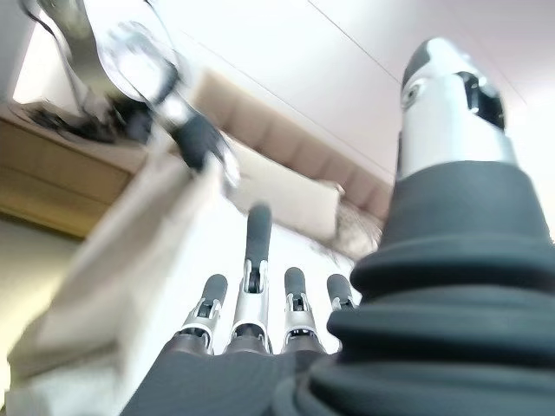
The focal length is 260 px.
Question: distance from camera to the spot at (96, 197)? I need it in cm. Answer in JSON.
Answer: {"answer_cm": 91.8}

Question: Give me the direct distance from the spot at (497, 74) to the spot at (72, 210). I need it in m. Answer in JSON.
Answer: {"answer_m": 2.001}

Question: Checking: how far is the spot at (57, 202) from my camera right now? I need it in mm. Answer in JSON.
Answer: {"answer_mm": 896}

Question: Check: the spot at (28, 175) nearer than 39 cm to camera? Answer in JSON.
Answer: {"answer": false}

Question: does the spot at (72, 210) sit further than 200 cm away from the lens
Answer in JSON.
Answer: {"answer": false}

